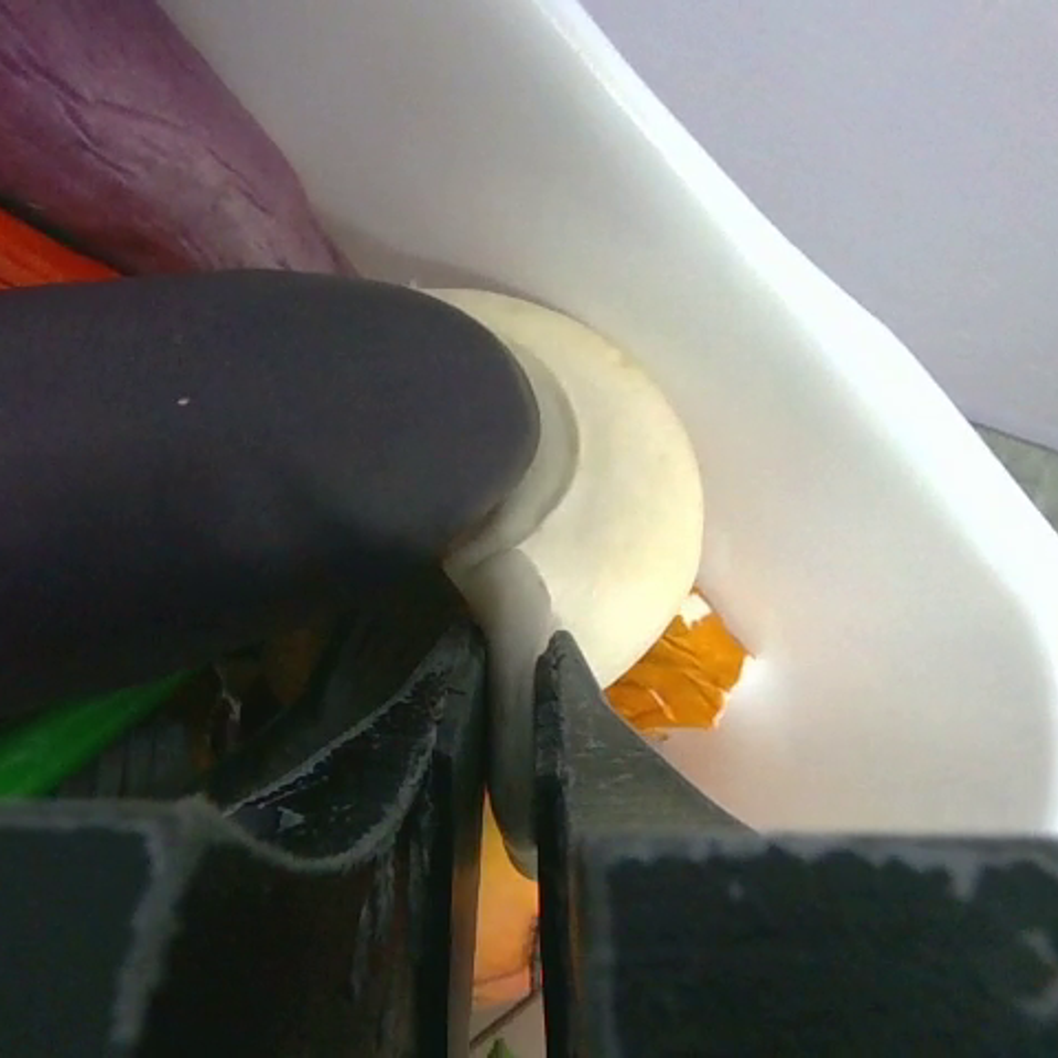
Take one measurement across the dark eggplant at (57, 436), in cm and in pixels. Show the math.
Physical size ≈ 4.2 cm
Endpoints: (39, 287), (90, 692)
Apparent size = sqrt((90 - 39)^2 + (692 - 287)^2) = 408 px
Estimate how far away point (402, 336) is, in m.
0.116
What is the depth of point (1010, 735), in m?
0.172
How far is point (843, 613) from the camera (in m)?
0.188
